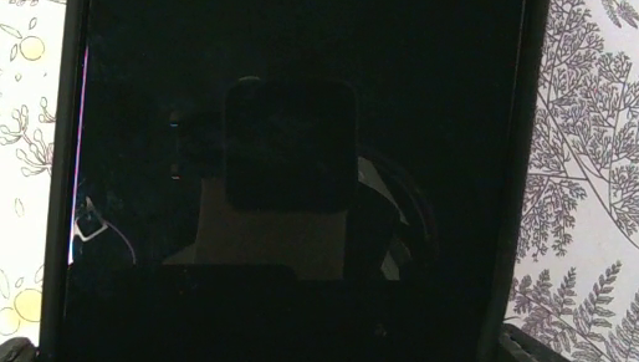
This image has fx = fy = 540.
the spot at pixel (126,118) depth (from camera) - 0.080 m
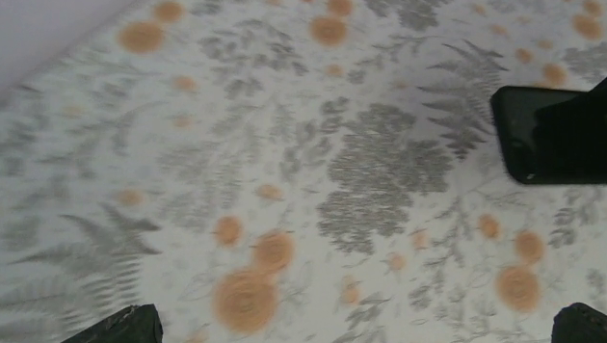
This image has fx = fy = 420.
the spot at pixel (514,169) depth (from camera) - 0.268 m
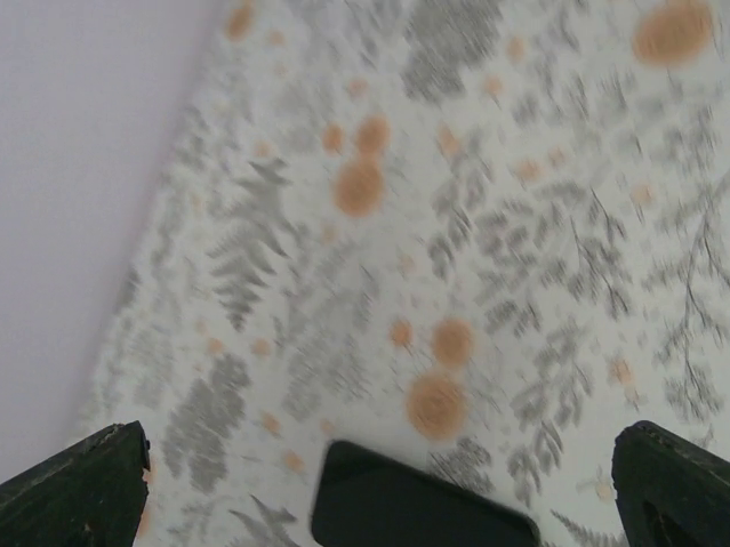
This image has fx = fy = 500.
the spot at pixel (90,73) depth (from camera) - 0.461 m
